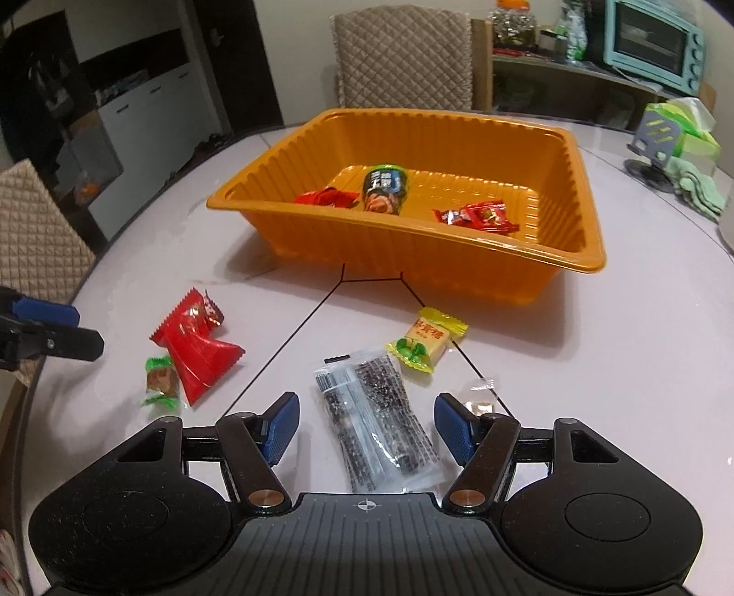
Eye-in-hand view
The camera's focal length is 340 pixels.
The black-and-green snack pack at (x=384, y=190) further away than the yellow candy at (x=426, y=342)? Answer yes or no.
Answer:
yes
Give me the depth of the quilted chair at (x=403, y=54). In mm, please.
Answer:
835 millimeters
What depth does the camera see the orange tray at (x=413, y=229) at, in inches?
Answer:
7.2 inches
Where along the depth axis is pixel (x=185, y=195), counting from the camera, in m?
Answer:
0.415 meters
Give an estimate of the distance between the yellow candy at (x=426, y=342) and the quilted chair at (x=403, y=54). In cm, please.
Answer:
105.1 centimeters
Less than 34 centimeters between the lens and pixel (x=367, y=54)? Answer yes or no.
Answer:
no
